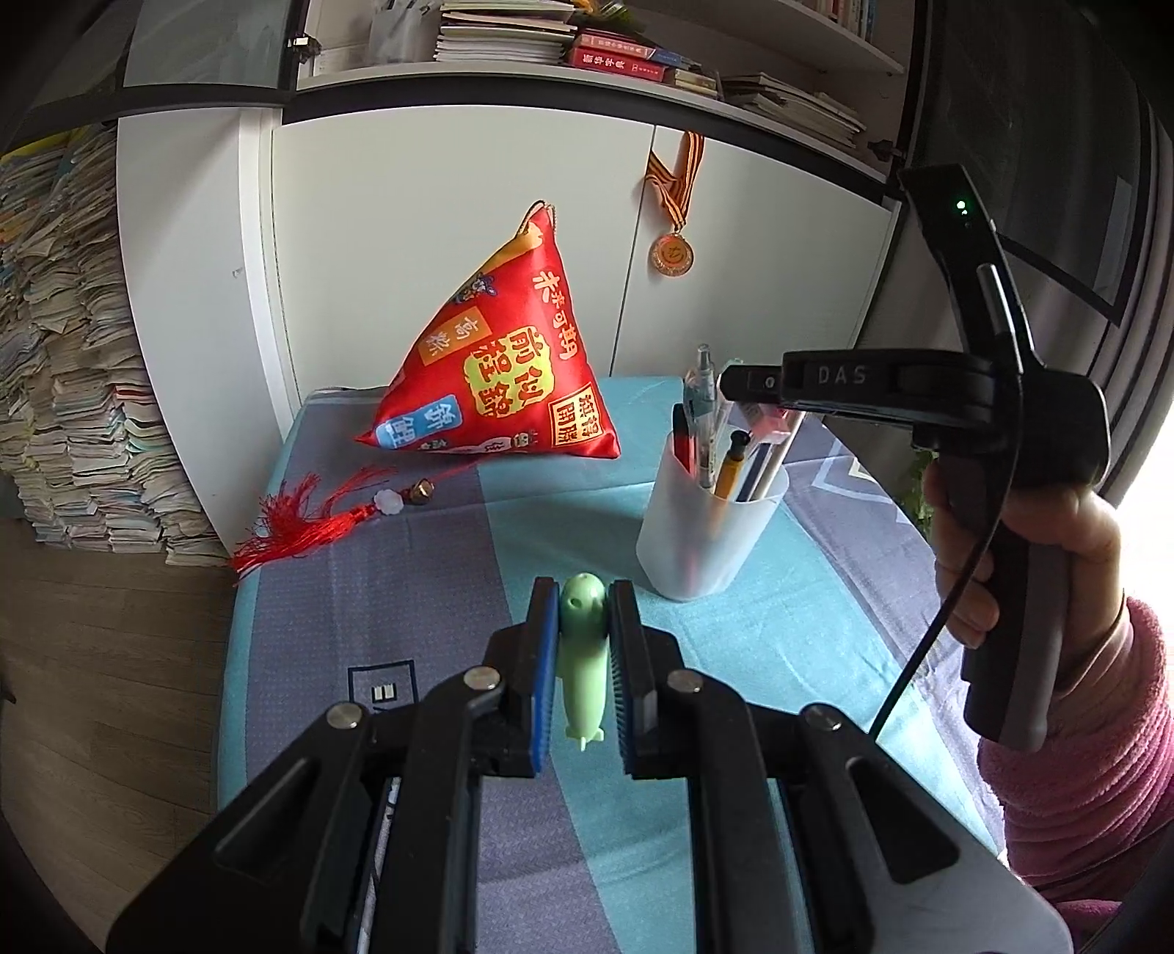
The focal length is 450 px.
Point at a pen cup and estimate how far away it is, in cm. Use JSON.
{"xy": [695, 541], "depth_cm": 25.0}
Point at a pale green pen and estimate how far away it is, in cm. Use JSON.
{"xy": [580, 667], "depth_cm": 11.9}
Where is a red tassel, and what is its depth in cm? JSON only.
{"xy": [287, 531], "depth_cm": 26.6}
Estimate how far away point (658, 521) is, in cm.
26.9
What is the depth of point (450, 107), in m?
0.404
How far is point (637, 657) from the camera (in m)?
0.084
